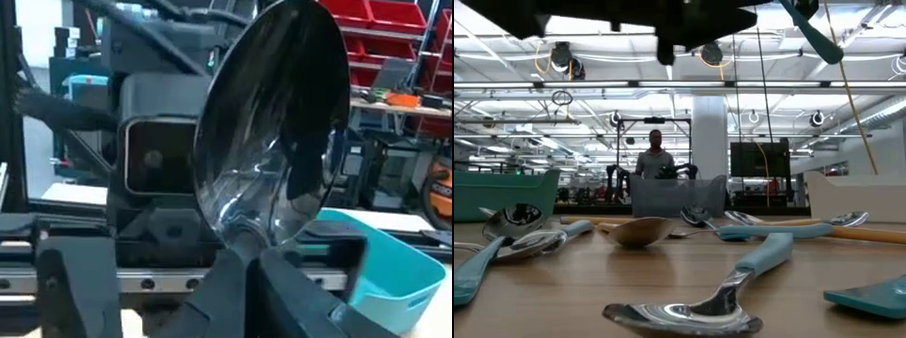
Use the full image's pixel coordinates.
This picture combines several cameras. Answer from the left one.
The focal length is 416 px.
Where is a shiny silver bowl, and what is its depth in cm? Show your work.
Location: (271, 123)
Endpoints: (206, 103), (329, 138)
Size in pixels = sqrt((329 - 206)^2 + (138 - 103)^2) = 128 px
Actual size: about 3.5 cm
Distance from the camera = focal length * actual size / size in pixels = 416 * 3.5 / 128 = 11.4 cm
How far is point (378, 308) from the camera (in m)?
0.437
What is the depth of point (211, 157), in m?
0.109
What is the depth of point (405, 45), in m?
4.060
